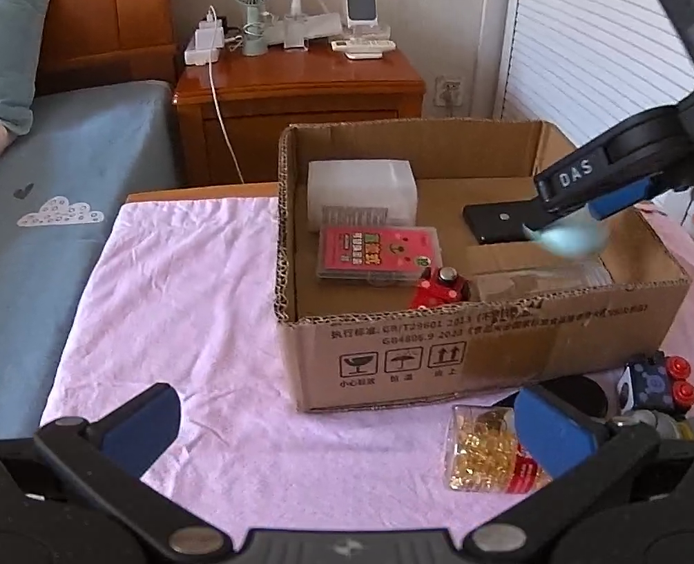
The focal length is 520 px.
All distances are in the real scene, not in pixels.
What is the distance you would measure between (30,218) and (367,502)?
1.921ft

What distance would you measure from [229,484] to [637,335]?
0.258m

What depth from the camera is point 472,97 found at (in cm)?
135.9

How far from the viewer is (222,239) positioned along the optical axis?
0.419 meters

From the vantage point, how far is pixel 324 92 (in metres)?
0.896

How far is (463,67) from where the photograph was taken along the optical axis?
1.299 m

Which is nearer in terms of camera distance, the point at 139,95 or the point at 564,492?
the point at 564,492

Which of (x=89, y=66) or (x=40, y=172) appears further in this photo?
(x=89, y=66)

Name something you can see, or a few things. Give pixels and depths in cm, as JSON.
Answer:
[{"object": "nightstand", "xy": [299, 107], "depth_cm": 90.6}, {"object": "blue-and-red toy", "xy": [658, 387], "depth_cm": 26.9}, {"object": "white plastic case", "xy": [361, 193], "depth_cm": 38.0}, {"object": "open cardboard box", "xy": [492, 356], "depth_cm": 27.8}, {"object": "pale blue ball", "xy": [565, 242], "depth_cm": 27.4}, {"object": "pink card case", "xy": [378, 256], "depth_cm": 35.6}]

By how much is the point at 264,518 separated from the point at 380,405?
9.5cm

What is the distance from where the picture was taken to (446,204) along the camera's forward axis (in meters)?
0.444

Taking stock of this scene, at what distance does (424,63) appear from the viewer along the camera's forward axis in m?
1.279

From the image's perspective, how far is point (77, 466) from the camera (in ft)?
0.245

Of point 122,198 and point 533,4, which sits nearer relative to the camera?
point 122,198

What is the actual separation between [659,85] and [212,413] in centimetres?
81.7

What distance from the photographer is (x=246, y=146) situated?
3.088ft

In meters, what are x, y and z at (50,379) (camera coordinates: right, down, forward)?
(-0.268, 0.090, 0.404)

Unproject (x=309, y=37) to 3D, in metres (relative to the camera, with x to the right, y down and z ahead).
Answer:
(-0.084, -0.544, 1.056)
